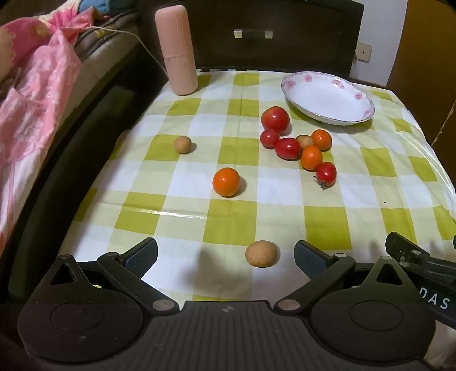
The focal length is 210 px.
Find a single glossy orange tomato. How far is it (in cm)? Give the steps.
Location: (226, 182)
Opposite edges: (223, 197), (229, 167)
Span in the image = √((229 - 223)² + (197 - 167)²) = 31 px
Physical span ≈ 3.4 cm
Distance from the camera = focal length · physical span / span in the image = 210 · 3.4 / 31 = 23.0 cm
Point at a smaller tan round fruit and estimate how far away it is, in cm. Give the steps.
Location: (182, 144)
Opposite edges: (173, 145), (191, 145)
Span in the image = 191 - 173 = 18 px
Physical span ≈ 2.5 cm
Distance from the camera = focal length · physical span / span in the image = 210 · 2.5 / 18 = 29.2 cm
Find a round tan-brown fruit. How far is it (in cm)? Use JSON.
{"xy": [261, 253], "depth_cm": 19.3}
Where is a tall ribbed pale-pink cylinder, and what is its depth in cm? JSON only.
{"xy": [176, 50], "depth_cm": 31.4}
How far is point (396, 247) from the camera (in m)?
0.108
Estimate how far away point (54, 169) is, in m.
0.223
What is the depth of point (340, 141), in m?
0.302
